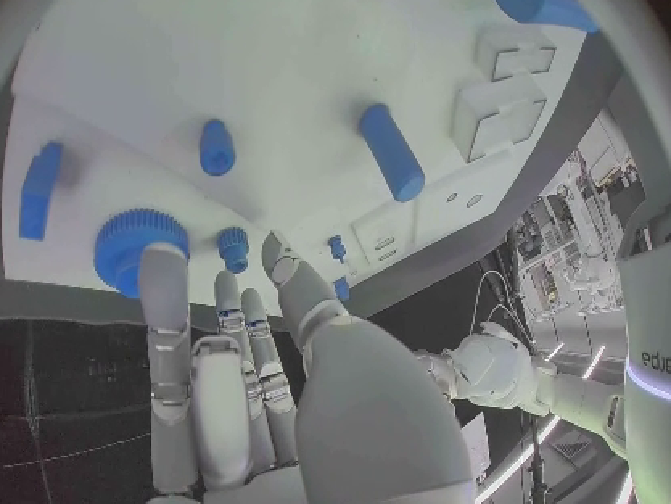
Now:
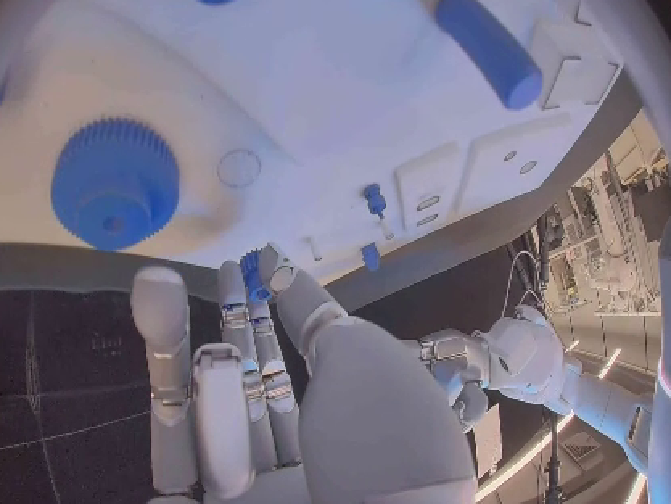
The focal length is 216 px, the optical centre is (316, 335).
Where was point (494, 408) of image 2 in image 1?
[479, 416]
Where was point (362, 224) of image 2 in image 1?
[330, 265]
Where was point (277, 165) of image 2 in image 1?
[258, 232]
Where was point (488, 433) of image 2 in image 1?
[474, 441]
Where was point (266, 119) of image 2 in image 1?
[248, 213]
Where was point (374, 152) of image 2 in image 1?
[331, 215]
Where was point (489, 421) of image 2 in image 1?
[474, 429]
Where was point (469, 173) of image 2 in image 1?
[417, 215]
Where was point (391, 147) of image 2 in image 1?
[345, 209]
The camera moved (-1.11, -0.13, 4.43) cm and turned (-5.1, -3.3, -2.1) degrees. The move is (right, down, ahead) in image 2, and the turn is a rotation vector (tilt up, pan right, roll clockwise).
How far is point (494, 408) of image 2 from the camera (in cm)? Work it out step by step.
Match in image 1: (479, 416)
Lens distortion: too large to triangulate
Depth by eye ≈ 101.2 cm
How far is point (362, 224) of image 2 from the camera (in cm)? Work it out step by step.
Match in image 1: (330, 265)
Lens distortion: too large to triangulate
Depth by eye ≈ 20.6 cm
